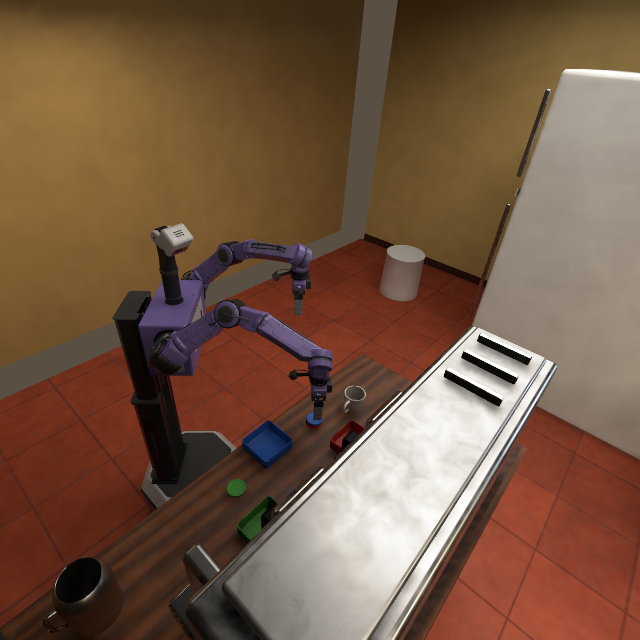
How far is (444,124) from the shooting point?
4.030 meters

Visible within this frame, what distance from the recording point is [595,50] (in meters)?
3.069

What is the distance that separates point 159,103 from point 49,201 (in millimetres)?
1077

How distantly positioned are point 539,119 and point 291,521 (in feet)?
8.419

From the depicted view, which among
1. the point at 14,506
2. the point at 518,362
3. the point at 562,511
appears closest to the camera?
the point at 518,362

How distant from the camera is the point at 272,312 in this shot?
375.6 centimetres

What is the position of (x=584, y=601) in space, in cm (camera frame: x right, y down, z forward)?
(128.5, 136.8, 192.3)

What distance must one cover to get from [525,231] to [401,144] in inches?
94.05

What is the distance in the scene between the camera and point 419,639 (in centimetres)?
98.7

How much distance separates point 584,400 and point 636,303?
770mm

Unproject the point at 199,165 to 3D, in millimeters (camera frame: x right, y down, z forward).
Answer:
(-1051, -1348, 3452)

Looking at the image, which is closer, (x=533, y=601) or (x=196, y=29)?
(x=533, y=601)

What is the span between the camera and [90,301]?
323.5 cm

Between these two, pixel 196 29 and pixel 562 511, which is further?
pixel 196 29

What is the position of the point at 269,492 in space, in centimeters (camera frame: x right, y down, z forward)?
(-16.3, 55.7, 127.8)

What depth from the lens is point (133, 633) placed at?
3.145ft

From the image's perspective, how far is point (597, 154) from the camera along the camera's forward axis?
2130 mm

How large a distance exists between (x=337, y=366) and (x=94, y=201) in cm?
221.9

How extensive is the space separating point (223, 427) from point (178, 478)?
610mm

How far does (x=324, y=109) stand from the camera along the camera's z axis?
14.074 ft

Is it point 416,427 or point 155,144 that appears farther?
point 155,144

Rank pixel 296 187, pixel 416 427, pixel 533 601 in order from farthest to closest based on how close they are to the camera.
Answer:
pixel 296 187, pixel 533 601, pixel 416 427

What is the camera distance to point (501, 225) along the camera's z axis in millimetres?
2654
